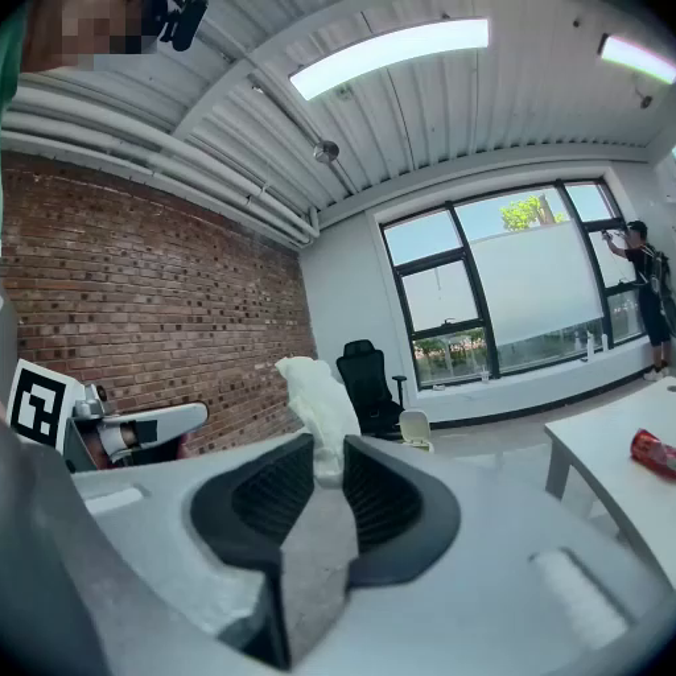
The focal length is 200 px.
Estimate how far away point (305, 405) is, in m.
0.107
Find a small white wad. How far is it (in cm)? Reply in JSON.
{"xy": [314, 396], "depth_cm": 11.0}
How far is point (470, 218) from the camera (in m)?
1.951
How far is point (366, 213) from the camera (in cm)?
223.1
